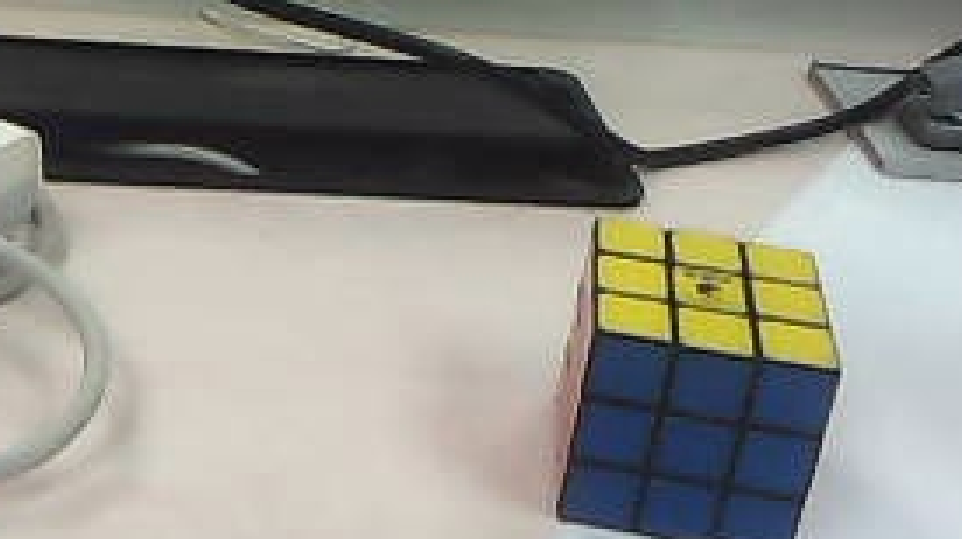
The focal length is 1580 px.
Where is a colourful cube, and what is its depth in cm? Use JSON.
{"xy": [701, 358], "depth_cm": 36.9}
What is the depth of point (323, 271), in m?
0.491
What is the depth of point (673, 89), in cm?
64.0
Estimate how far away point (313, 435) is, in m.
0.418
